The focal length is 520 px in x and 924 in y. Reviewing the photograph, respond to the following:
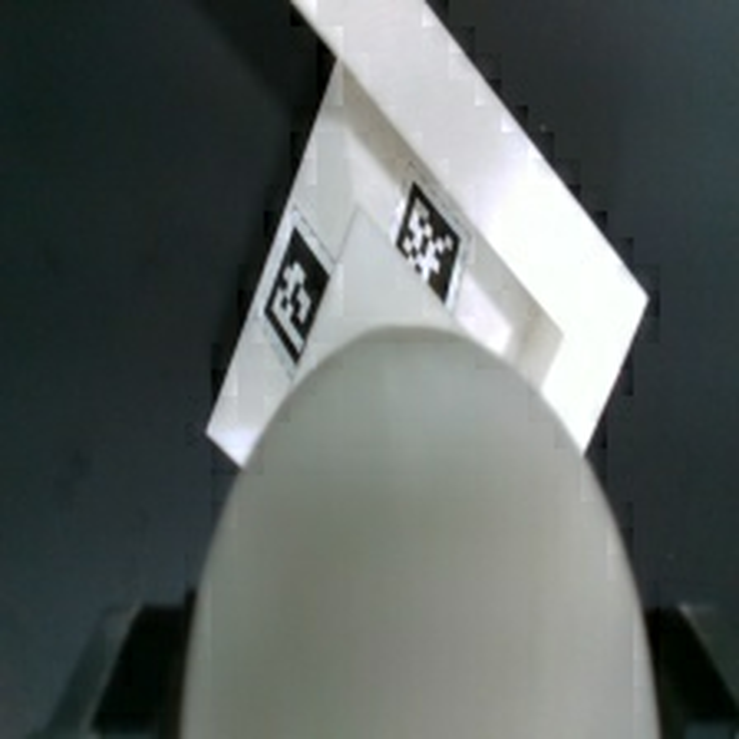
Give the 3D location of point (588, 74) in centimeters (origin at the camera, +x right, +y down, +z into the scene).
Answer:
(7.5, -5.7, 18.4)

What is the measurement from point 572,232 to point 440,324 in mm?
59

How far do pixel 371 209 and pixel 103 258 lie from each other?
3.73 inches

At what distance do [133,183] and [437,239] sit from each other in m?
0.104

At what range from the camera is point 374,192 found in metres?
0.169

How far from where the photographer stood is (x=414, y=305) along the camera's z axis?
0.129 m

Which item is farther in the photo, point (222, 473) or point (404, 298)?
point (222, 473)

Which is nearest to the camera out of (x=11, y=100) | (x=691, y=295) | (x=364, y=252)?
(x=364, y=252)

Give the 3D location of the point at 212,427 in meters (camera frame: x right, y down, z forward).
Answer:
(-0.057, 0.013, 0.183)

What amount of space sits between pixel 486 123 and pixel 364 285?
0.053 m

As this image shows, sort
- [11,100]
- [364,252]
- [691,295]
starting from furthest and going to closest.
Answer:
[691,295], [11,100], [364,252]

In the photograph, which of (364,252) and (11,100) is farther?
(11,100)

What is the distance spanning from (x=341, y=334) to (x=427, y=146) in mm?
47

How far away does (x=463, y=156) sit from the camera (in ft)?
0.508

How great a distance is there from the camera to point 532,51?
0.182 metres

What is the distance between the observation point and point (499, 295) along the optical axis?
0.181 m

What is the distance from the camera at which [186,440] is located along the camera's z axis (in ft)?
0.640

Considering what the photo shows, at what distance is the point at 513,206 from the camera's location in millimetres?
160

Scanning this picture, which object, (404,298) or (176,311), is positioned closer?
(404,298)

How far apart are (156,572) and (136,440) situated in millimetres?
31

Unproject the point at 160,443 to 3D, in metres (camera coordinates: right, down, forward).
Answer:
(-0.080, 0.017, 0.195)

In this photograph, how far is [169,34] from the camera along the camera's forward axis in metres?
0.172

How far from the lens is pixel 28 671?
20.6cm
